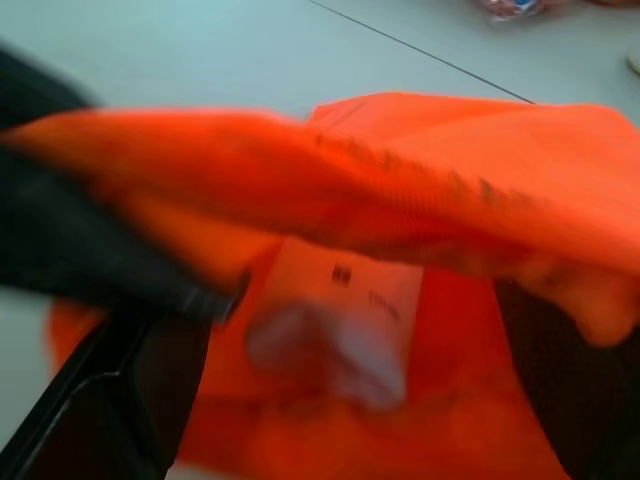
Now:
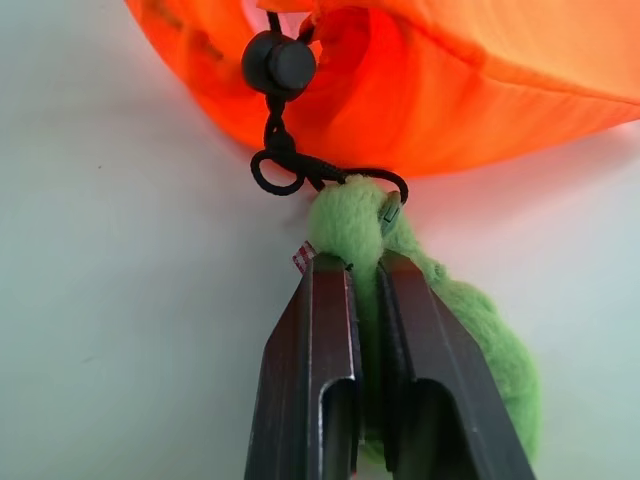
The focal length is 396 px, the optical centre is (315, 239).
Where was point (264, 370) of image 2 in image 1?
on the gripper
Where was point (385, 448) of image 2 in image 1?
on the gripper
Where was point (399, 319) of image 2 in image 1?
on the gripper
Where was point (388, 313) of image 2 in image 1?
on the gripper
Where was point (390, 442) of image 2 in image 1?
on the gripper
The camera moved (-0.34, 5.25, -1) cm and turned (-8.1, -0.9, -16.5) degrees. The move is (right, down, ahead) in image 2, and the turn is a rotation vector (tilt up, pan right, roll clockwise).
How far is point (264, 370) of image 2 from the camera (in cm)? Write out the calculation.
In image 1: it moves with the camera, so can't triangulate
Estimated depth: about 6.3 cm
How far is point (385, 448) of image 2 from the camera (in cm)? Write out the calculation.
In image 1: it moves with the camera, so can't triangulate
Estimated depth: about 6.8 cm
